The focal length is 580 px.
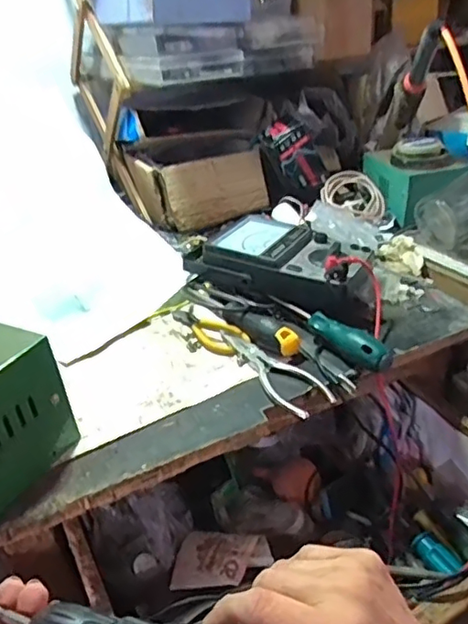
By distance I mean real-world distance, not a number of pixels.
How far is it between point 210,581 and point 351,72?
0.776m

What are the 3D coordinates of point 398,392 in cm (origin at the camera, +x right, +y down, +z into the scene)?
(18.1, 8.9, 63.7)

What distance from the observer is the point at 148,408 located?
0.511 m

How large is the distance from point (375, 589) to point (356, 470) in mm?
344

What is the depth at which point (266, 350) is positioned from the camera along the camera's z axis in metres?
0.567

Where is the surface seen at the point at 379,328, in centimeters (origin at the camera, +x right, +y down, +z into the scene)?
(14.4, 1.6, 57.4)

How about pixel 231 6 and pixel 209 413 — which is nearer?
pixel 209 413

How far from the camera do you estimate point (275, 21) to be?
0.764 m

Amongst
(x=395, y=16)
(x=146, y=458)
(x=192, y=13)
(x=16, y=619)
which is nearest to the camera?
(x=16, y=619)

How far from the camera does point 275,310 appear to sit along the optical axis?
2.042ft

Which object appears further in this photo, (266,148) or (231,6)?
(266,148)

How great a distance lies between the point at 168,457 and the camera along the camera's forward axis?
18.29 inches

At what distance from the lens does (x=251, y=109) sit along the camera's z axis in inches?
35.31

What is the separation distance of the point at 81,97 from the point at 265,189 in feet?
1.174

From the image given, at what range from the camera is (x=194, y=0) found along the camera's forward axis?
654 mm

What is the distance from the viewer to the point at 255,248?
0.631 meters

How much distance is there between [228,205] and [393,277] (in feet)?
0.815

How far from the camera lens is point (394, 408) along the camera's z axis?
638mm

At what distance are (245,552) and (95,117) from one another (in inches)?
26.95

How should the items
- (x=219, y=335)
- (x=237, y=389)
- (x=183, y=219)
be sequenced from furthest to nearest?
1. (x=183, y=219)
2. (x=219, y=335)
3. (x=237, y=389)

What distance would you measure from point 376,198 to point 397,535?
42.8 cm

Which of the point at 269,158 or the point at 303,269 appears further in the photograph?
the point at 269,158

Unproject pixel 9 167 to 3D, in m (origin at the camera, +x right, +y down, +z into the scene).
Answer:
(-0.262, -0.169, 0.690)
